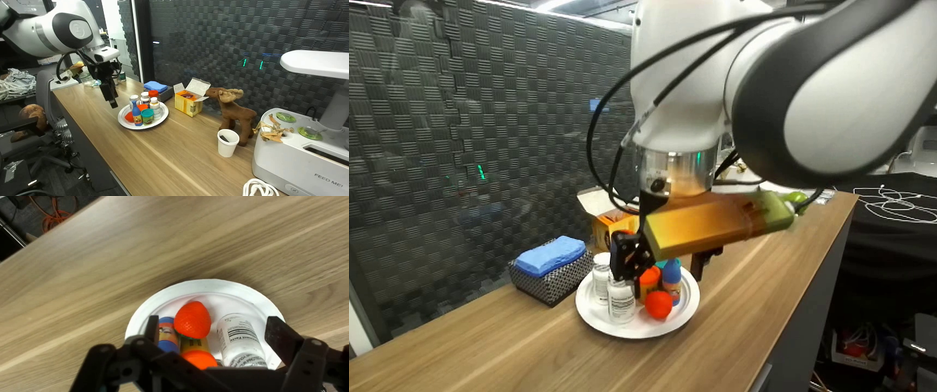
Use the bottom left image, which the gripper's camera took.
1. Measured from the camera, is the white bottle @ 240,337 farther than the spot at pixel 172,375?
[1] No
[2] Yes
2
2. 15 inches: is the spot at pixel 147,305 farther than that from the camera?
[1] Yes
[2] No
2
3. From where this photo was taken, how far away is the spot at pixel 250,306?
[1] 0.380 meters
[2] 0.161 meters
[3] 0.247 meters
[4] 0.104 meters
3
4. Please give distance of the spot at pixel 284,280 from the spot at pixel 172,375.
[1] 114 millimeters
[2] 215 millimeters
2
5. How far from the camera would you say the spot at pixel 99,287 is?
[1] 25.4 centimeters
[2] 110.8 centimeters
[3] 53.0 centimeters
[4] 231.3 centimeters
1
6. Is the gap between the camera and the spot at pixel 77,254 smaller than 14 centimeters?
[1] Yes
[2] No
2
